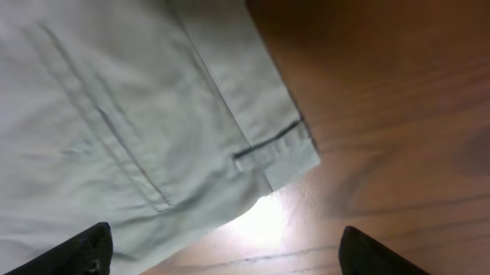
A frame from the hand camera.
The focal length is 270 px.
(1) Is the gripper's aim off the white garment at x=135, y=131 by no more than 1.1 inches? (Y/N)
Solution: N
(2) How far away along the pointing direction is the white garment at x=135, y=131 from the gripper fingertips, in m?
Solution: 0.093 metres
